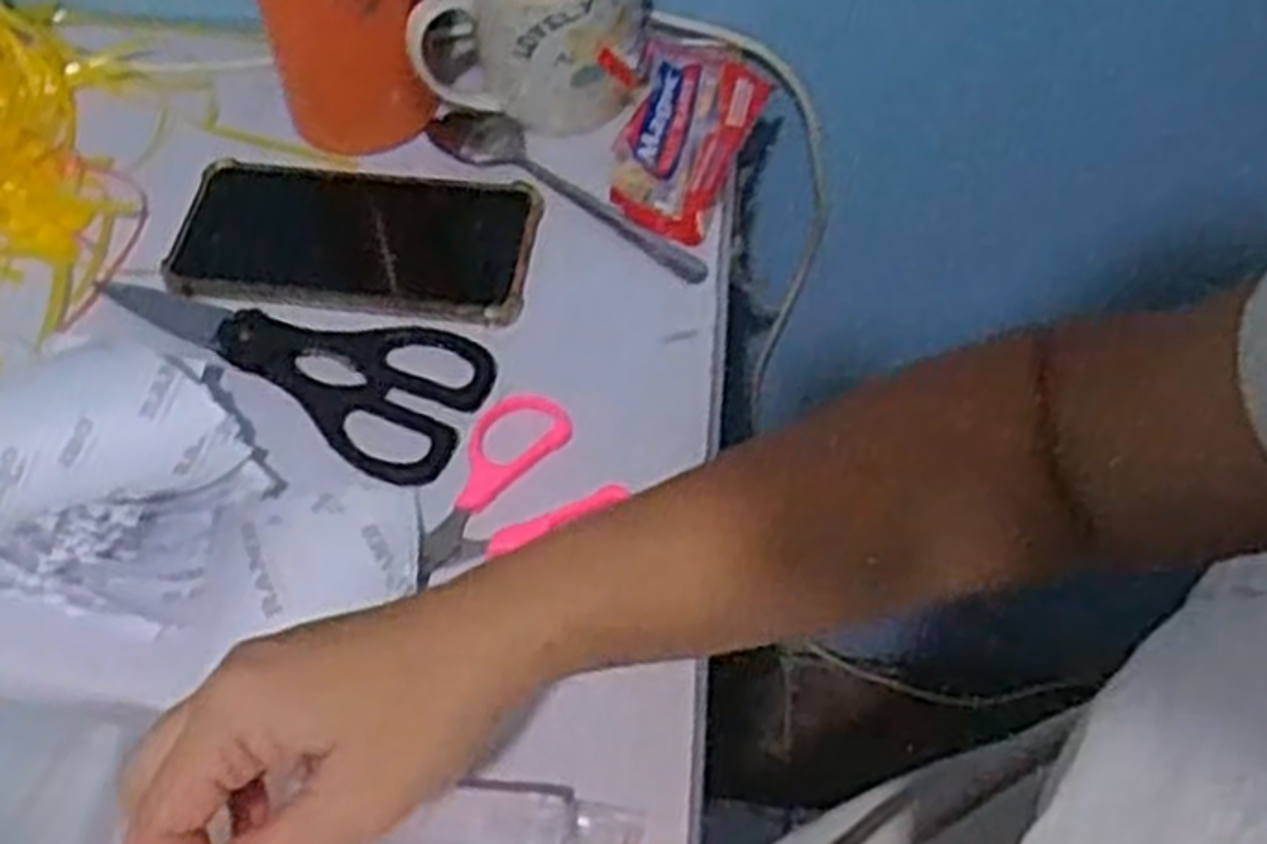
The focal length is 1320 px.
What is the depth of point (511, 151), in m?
0.625
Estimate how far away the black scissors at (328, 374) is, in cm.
57.3
